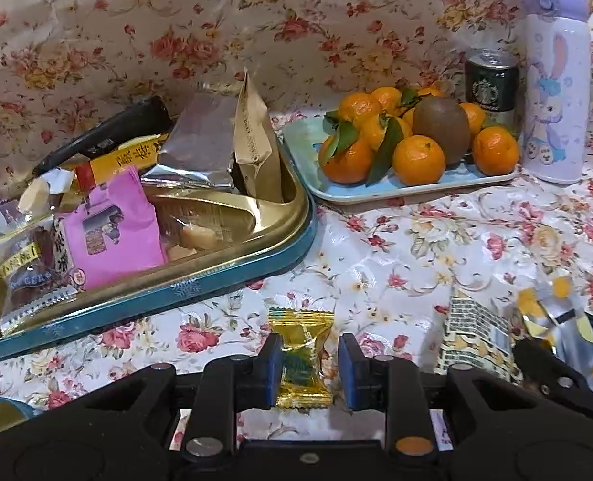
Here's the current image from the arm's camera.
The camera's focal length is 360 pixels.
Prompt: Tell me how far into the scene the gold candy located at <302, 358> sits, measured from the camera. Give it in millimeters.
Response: 164 millimetres

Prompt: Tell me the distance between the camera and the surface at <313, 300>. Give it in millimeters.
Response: 209 millimetres

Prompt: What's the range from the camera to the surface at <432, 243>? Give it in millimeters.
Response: 225 millimetres

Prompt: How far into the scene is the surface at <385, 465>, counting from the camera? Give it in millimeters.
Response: 53 millimetres

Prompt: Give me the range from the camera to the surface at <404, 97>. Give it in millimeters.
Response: 324 millimetres

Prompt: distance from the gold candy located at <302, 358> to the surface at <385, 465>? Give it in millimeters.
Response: 113 millimetres

